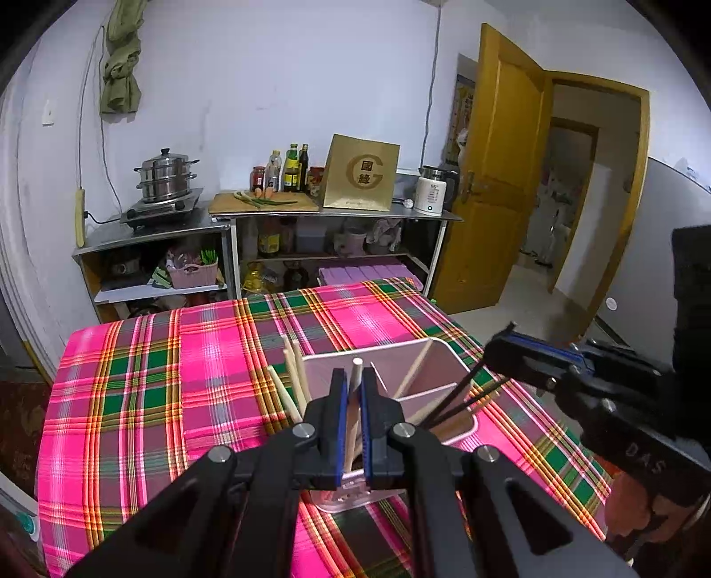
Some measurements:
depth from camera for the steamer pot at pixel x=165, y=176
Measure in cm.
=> 82.4 cm.
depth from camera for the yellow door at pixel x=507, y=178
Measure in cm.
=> 137.0 cm.
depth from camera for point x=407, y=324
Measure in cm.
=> 51.1 cm.
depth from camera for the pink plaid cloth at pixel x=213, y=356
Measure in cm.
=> 37.7 cm.
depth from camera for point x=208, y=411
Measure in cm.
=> 29.7 cm.
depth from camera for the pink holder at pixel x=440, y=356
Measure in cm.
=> 25.8 cm.
